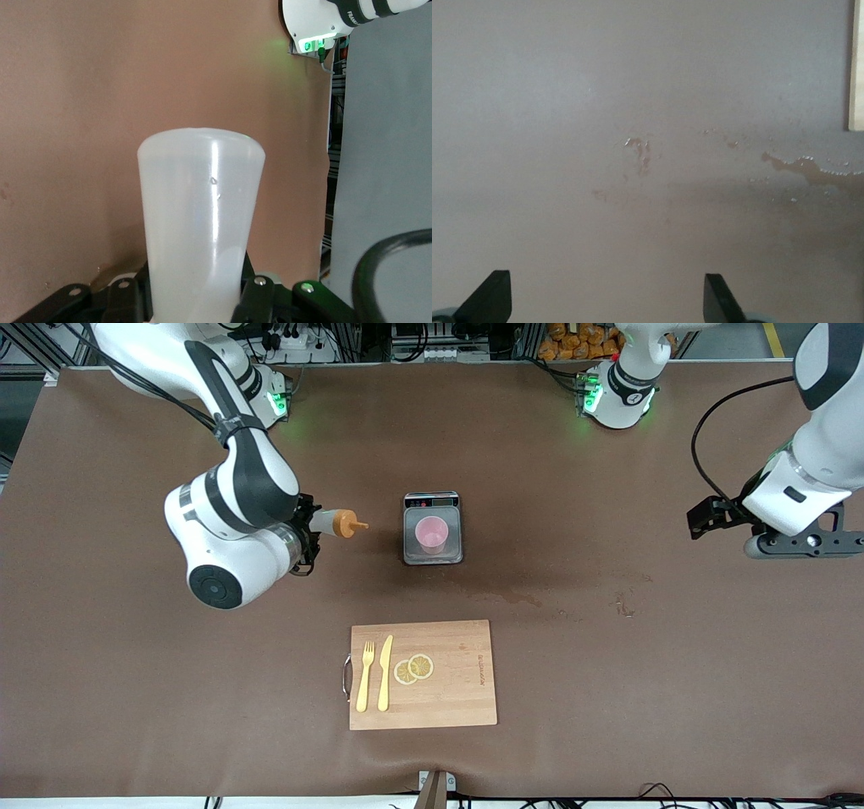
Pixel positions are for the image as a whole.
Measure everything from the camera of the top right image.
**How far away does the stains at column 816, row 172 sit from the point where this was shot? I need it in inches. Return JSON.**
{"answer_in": 21.8}

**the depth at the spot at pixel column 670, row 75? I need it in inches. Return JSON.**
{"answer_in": 21.0}

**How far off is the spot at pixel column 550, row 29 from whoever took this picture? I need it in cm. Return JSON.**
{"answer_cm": 52.3}

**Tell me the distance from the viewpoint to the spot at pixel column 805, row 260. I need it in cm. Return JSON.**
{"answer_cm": 57.7}

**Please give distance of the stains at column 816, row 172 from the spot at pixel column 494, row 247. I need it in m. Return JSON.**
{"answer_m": 0.576}

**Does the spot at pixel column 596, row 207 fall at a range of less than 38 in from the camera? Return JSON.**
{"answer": true}

